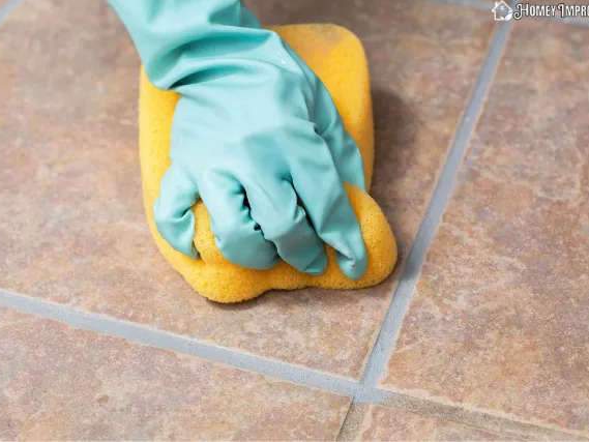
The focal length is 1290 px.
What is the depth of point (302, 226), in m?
0.689
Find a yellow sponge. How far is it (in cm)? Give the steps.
Position in the image: (358, 122)
Edge pixels: (197, 290), (362, 48)
Size in the image = √((362 − 197)² + (290 − 48)²) = 293 px
Actual size ≈ 17.0 cm
Depth = focal length × actual size ÷ size in the image = 1290 × 17.0 ÷ 293 = 74.8 cm
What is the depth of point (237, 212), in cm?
68.4
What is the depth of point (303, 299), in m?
0.724
